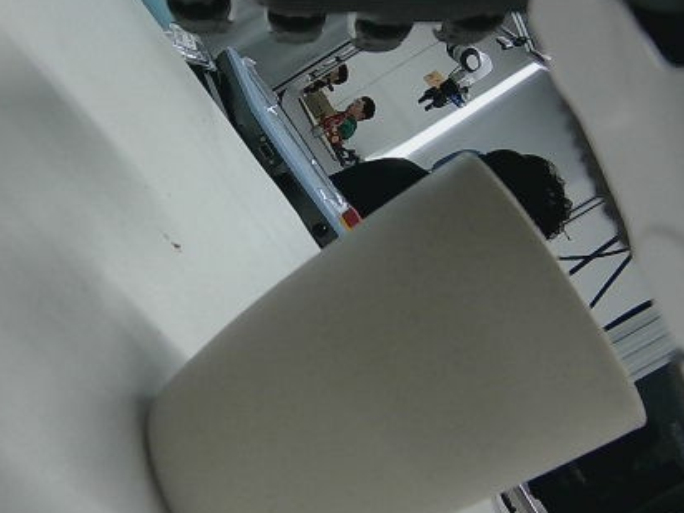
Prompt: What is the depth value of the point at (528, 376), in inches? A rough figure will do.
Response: 6 in

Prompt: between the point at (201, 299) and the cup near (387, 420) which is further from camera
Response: the point at (201, 299)

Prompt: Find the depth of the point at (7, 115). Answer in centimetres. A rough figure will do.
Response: 22 cm

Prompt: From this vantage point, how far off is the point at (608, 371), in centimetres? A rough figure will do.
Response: 16 cm

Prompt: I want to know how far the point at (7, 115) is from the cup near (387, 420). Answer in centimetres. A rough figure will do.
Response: 14 cm

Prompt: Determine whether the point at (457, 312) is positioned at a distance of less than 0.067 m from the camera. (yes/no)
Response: no

